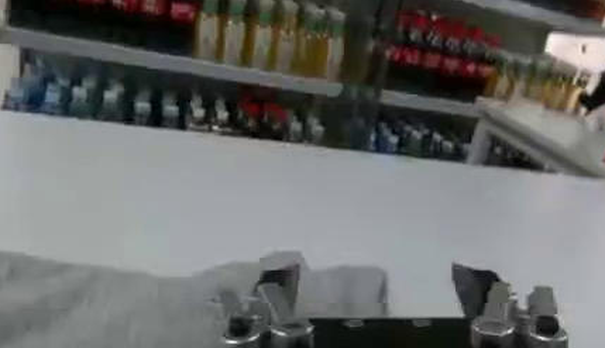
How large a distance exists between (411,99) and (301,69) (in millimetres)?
362

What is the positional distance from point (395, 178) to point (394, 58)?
90.1 cm

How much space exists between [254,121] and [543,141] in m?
0.788

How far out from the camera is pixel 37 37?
3.828 ft

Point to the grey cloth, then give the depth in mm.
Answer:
(27,334), 274 mm

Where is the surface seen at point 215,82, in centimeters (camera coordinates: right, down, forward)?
(-27.6, -29.5, 152.4)

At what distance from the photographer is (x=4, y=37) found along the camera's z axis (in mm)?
1161

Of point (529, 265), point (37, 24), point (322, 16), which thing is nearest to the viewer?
point (529, 265)

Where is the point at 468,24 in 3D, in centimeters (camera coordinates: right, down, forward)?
(60.8, -54.6, 162.9)

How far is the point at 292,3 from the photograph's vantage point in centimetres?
133.1

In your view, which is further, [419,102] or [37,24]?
[419,102]

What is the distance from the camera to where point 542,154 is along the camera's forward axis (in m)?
1.110

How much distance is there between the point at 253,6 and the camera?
4.284 feet

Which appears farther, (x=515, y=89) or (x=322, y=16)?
(x=515, y=89)

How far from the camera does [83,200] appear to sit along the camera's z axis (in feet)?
1.347

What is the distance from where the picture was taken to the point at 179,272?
34.6 cm

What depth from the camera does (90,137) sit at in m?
0.526

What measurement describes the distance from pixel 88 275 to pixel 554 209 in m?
0.570
